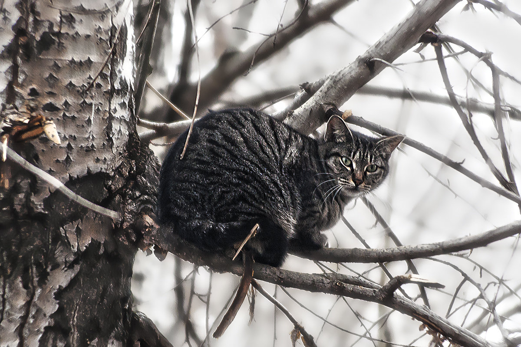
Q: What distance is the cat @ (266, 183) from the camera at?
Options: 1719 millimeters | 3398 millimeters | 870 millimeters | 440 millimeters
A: 870 millimeters
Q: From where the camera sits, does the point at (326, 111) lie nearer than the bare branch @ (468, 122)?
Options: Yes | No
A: No
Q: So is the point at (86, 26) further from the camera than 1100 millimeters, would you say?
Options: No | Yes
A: No
